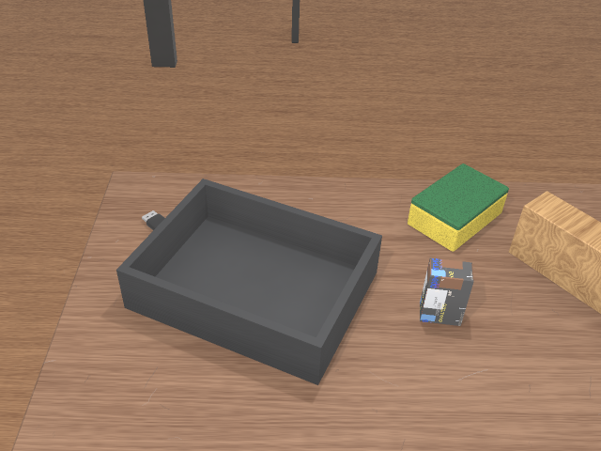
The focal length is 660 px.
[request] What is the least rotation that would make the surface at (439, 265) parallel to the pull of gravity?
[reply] 90 deg
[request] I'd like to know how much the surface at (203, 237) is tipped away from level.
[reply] 0 deg
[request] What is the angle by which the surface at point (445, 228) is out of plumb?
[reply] 2 deg
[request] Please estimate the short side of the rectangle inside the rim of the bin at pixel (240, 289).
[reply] 0.122 meters
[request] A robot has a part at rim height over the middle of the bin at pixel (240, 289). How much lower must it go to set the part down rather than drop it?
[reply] 0.040 meters
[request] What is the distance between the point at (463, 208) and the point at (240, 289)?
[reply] 0.226 meters
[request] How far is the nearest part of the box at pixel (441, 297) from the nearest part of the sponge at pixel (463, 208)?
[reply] 0.070 meters
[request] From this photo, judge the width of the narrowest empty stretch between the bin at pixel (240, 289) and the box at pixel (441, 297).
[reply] 0.047 meters
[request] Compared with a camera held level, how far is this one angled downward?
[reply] 42 deg
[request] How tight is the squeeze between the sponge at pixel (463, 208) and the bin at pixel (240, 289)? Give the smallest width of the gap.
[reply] 0.073 meters
